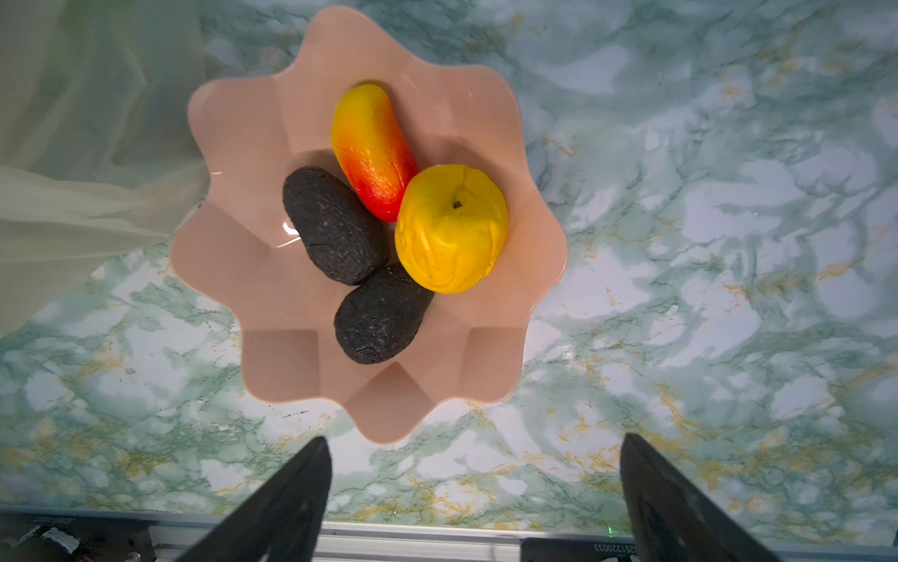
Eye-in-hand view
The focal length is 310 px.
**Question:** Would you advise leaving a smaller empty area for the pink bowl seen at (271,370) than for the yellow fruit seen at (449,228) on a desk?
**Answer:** No.

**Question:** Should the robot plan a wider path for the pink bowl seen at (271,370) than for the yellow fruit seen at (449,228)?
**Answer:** Yes.

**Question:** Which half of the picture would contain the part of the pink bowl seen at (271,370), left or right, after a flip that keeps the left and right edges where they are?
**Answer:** Left.

